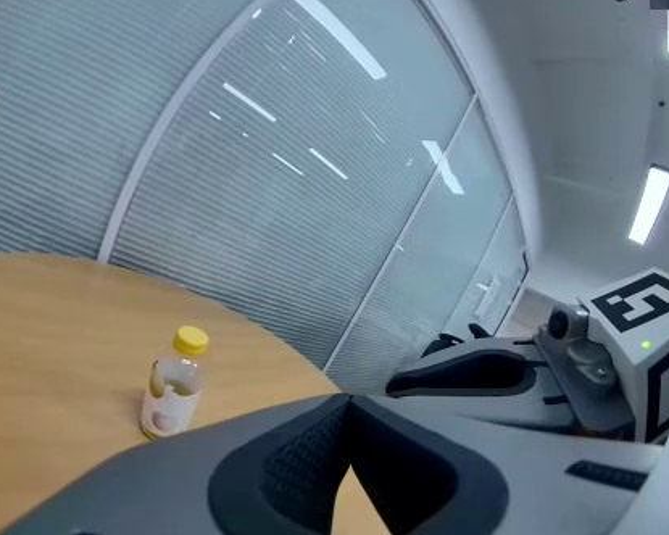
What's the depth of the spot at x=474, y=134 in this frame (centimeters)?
135.5
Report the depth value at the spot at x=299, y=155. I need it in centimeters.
86.3
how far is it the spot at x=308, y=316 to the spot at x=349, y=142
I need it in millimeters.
803
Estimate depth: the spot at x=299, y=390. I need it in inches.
23.1
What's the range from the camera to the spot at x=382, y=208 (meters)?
1.166
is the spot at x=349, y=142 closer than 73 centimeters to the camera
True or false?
False
